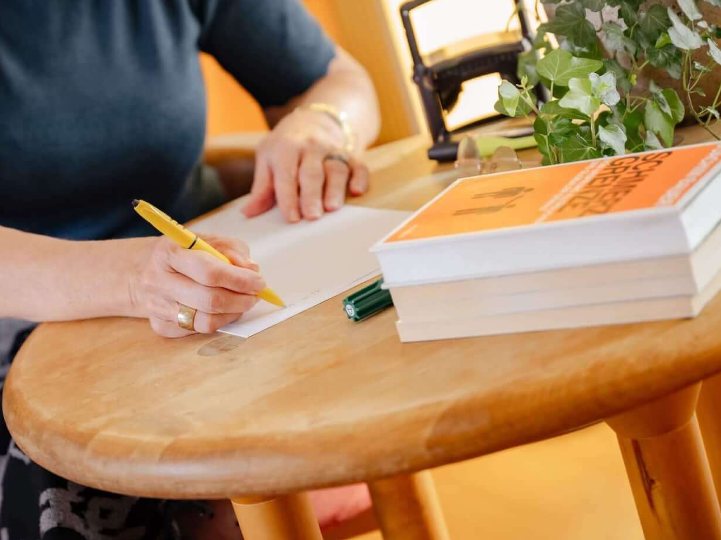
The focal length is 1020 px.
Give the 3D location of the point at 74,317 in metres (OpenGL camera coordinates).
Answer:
(-0.28, -0.05, -0.98)

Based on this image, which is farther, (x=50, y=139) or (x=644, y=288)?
(x=50, y=139)

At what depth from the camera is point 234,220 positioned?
120 cm

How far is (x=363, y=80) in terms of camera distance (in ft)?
5.09

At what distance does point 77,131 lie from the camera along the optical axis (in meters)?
1.39

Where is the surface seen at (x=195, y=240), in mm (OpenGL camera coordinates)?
(-140, 25, -860)

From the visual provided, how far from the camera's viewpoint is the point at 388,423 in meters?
0.62

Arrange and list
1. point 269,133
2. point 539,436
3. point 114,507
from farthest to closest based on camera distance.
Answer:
point 269,133 → point 114,507 → point 539,436

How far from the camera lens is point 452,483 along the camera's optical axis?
2.02 metres

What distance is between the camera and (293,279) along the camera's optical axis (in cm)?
92

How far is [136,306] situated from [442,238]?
36 centimetres

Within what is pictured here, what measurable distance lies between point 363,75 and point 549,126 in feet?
2.47

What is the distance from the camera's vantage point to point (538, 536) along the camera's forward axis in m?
1.74

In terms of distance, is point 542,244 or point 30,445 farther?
point 30,445

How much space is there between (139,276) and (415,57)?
50cm

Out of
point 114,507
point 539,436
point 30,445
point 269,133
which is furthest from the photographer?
point 269,133

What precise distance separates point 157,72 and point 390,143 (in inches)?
14.2

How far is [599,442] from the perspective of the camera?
1947mm

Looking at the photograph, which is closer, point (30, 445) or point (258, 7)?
point (30, 445)

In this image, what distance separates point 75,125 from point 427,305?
852 mm

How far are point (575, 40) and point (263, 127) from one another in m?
2.53

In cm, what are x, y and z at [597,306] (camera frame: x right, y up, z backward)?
(15, -2, -65)

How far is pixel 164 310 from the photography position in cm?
86
